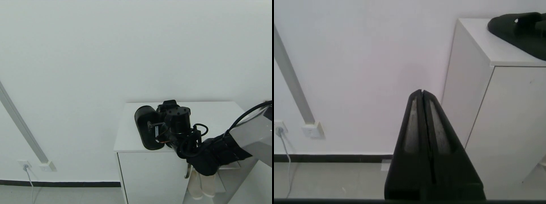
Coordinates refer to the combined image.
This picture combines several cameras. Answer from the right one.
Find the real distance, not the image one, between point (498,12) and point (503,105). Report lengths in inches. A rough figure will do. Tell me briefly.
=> The segment joining point (498,12) and point (503,105) has a length of 13 inches.
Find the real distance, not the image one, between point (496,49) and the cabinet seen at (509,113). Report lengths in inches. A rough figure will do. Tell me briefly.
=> The segment joining point (496,49) and the cabinet seen at (509,113) has a length of 6 inches.
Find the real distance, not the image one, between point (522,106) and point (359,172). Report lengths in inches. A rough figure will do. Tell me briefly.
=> The segment joining point (522,106) and point (359,172) has a length of 33 inches.
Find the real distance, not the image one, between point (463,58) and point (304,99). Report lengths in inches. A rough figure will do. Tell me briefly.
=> The segment joining point (463,58) and point (304,99) has a length of 24 inches.
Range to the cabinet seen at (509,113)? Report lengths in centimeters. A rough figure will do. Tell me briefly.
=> The depth of the cabinet seen at (509,113) is 41 centimeters.
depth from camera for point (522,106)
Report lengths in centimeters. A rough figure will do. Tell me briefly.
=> Measured from the camera, point (522,106) is 40 centimeters away.
